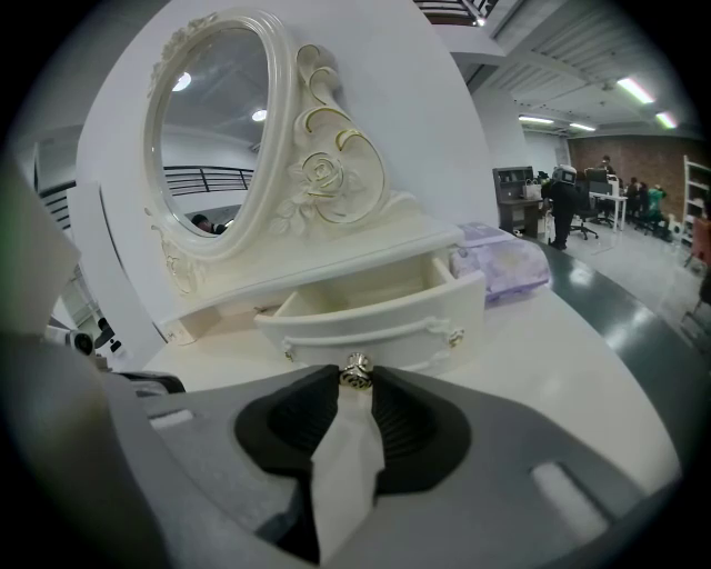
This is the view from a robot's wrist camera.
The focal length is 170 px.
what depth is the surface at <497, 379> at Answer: 96 mm
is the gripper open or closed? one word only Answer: closed
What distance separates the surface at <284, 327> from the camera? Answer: 119 mm
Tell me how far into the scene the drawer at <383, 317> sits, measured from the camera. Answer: 103 mm
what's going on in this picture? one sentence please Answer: a gripper is at the knob of a pulled-out drawer on a white vanity with an ornate oval mirror, with an office-like room in the background.
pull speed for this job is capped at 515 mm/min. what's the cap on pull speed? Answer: the pull speed is capped at 515 mm/min.
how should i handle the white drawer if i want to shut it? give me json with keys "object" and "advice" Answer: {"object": "white drawer", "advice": "push it straight in slowly and evenly from the front, and avoid twisting the knob"}
